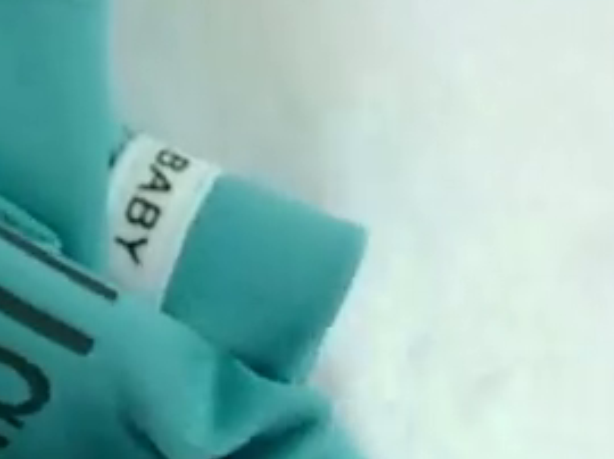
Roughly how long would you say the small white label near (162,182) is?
16 millimetres
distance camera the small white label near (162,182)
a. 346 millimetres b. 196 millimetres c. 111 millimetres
c. 111 millimetres
